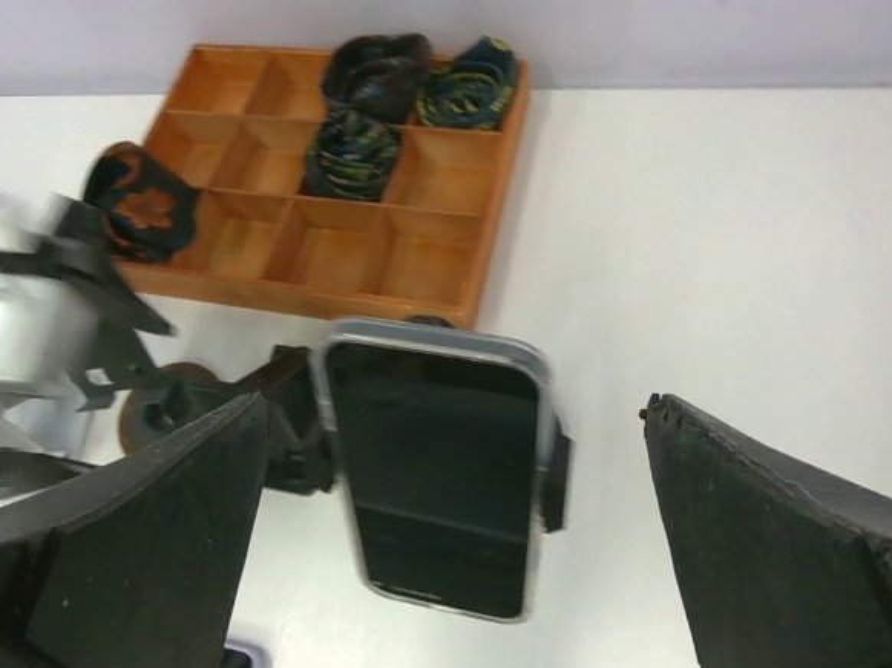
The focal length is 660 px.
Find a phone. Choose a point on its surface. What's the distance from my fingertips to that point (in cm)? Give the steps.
Where the fingertips would meet: at (455, 407), depth: about 15.0 cm
Phone: at (431, 392), depth: about 20.6 cm
Ahead = object depth - fingertip depth = 20.6 - 15.0 = 5.6 cm
Right of the fingertips: about -0.8 cm
Down from the fingertips: about 0.2 cm
Distance = sqrt(ahead^2 + right^2 + down^2) = sqrt(5.6^2 + (-0.8)^2 + 0.2^2) = 5.7 cm
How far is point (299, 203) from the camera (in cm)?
56.7
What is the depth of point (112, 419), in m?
0.554
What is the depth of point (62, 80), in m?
0.733
